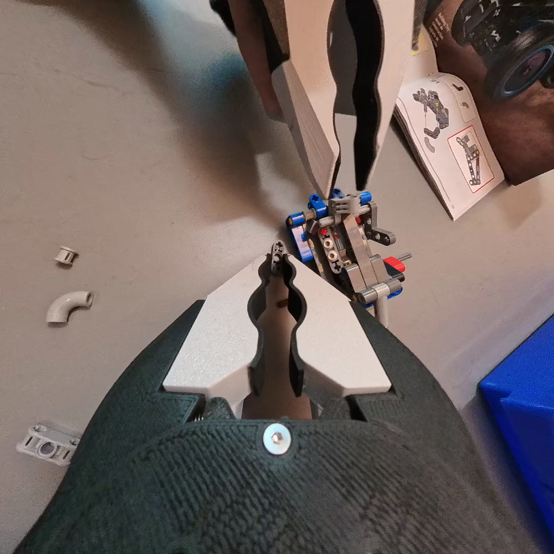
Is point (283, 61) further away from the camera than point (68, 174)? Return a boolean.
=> false
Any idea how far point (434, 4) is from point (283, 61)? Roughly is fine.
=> Somewhere around 27 cm.
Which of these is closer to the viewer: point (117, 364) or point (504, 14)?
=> Point (117, 364).
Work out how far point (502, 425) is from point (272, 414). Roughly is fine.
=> Estimated: 18 cm.
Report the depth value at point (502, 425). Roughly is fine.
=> I'd say 18 cm.
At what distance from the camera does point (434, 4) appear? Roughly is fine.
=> Depth: 23 cm.
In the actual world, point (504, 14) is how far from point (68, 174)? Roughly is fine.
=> About 35 cm, straight-line.
